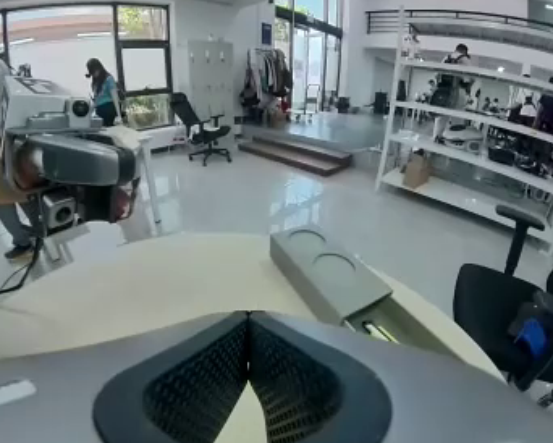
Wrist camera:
Prompt: Can you measure pixel [320, 189] to pixel [265, 104]? Give it in feet. Round it. Don't use digits.
Response: ten feet

Prompt: which of the box located at [335, 275] and pixel [180, 94] does the camera see from farther away
Response: pixel [180, 94]

Prompt: Calculate the distance from pixel [52, 20] to pixel [377, 212]. Give it in feet. Round it. Don't use digits.
Response: sixteen feet

